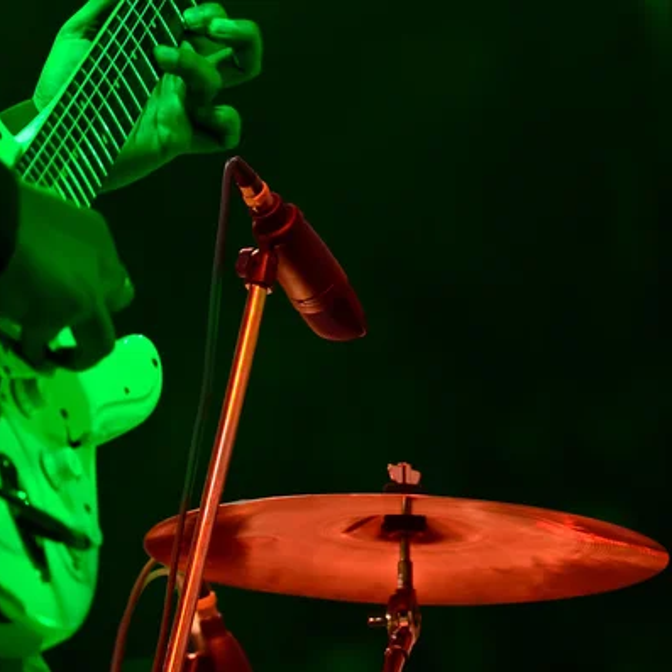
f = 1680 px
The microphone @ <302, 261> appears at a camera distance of 108 cm.
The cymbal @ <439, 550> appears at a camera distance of 132 cm.
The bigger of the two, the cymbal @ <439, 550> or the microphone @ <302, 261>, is the cymbal.
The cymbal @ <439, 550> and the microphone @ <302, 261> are 35 cm apart.
